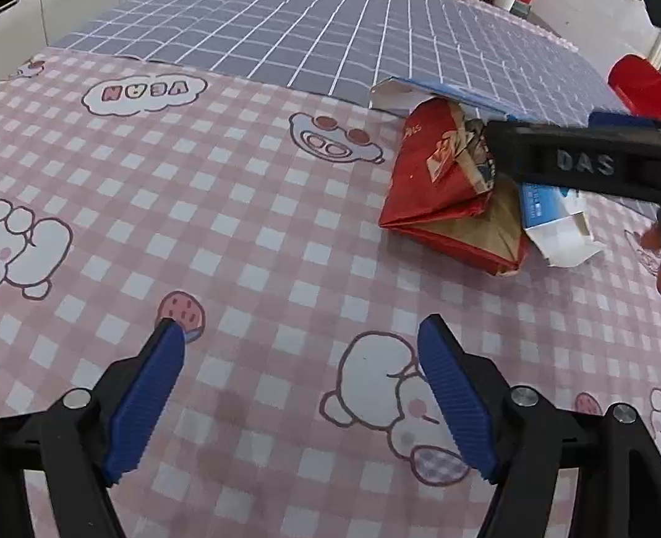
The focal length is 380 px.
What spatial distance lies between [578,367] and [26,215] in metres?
0.320

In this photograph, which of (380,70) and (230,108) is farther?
(380,70)

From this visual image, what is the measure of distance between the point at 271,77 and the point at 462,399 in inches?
10.99

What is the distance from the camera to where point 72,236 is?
0.528ft

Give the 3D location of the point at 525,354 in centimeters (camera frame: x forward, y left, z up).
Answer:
(17.9, -10.3, -4.7)

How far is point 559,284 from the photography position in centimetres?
21.2

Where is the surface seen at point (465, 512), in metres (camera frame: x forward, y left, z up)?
(0.129, -0.058, -0.103)

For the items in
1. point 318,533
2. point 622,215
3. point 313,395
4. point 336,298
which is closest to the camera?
point 318,533

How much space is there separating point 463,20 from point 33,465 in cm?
73.1

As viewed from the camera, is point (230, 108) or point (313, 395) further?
point (230, 108)

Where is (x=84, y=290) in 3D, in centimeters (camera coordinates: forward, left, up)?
(14.8, 11.1, -1.3)

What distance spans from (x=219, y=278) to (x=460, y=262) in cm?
12.9

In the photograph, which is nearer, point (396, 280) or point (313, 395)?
point (313, 395)

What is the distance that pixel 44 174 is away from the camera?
17.7cm

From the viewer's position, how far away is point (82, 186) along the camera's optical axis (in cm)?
17.9

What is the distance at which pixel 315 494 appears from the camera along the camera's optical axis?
12.5 cm

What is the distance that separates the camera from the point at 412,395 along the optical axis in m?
0.157

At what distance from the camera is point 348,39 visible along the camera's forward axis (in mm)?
360

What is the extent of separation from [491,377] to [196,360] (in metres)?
0.111

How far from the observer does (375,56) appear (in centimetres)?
34.5

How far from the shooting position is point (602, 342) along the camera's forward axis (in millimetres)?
193

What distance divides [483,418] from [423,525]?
0.085 m

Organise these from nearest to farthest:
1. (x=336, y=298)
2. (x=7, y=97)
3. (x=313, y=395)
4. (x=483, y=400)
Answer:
(x=483, y=400) → (x=313, y=395) → (x=336, y=298) → (x=7, y=97)
